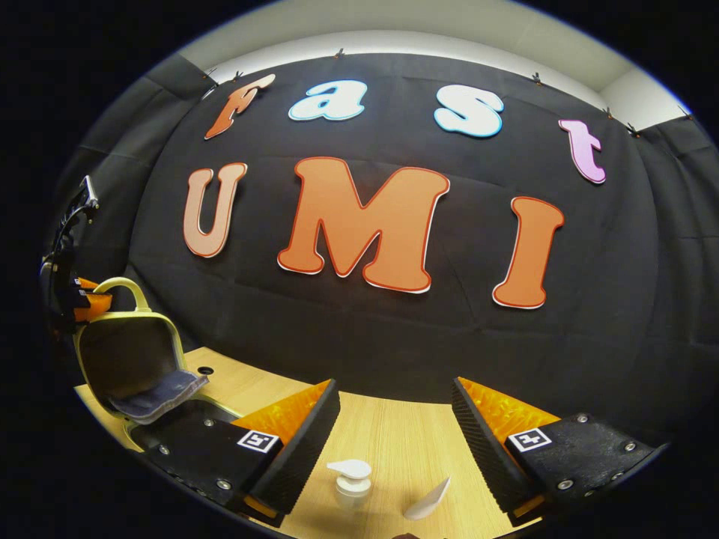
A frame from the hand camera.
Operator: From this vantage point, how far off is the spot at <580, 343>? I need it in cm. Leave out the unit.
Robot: 43.3
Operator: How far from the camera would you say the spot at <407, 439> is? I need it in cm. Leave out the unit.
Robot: 41.0
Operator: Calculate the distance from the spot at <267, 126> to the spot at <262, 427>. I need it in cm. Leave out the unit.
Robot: 77.1
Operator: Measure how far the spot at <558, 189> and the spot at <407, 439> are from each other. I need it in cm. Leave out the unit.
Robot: 79.3
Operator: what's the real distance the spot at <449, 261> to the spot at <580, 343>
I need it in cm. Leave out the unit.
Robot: 50.3
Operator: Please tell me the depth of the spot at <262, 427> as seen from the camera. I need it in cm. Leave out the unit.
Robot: 8.0
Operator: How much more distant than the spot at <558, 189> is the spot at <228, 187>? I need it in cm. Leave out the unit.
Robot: 13.3
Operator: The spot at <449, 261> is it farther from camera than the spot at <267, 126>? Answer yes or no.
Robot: no
